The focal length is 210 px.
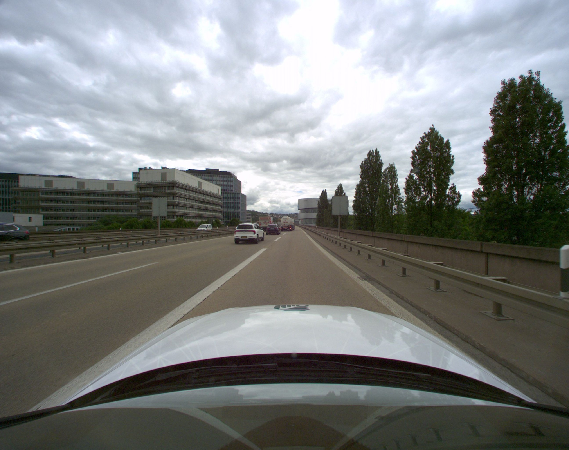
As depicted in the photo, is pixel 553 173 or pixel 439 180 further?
pixel 439 180

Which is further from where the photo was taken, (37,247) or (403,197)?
(403,197)

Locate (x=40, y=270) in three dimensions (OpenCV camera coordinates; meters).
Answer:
(-8.05, 1.50, 6.90)

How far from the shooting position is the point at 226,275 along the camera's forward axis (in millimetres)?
6374

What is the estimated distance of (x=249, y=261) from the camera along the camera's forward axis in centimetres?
888

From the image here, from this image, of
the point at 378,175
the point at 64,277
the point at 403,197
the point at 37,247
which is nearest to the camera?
the point at 64,277

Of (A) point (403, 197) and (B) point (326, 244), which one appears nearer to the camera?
(B) point (326, 244)

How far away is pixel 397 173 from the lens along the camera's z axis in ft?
111

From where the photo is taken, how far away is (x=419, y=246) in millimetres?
6916

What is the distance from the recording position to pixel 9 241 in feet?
29.6

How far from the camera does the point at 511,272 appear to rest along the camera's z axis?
13.2 ft

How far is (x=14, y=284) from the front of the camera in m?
5.34

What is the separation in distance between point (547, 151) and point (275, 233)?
25.7m

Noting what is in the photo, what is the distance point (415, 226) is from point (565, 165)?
13056 millimetres

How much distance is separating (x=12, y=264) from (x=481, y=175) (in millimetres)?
27692

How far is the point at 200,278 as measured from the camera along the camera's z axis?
19.9 feet

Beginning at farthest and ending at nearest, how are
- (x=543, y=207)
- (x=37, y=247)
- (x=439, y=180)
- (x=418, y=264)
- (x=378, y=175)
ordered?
(x=378, y=175) > (x=439, y=180) > (x=543, y=207) > (x=37, y=247) > (x=418, y=264)

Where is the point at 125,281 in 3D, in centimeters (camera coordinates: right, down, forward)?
(-433, 151, 567)

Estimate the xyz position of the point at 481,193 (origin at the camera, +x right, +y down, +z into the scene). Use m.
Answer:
(14.27, -2.17, 15.71)

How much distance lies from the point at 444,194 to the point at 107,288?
28.0 meters

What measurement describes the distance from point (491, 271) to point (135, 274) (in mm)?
9030

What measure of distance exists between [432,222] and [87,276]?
2920cm

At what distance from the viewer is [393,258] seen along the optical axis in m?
5.81
